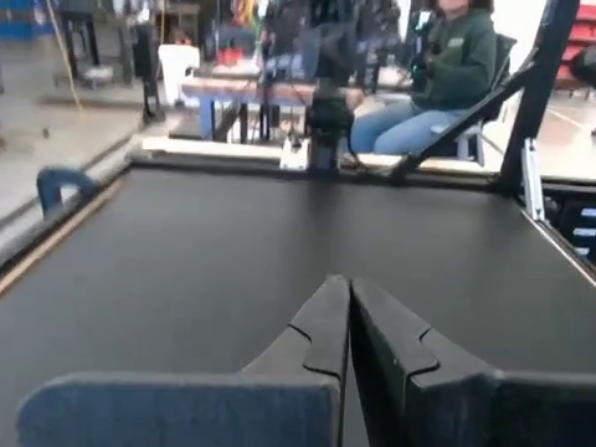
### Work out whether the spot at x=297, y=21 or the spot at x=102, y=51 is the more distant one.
The spot at x=102, y=51

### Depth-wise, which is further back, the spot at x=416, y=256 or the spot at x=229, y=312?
The spot at x=416, y=256

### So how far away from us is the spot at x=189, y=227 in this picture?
58.2 cm

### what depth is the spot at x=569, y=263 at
54.0 cm

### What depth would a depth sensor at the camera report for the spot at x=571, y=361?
38.1 cm

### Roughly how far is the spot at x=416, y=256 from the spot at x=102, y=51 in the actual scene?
581.0 cm

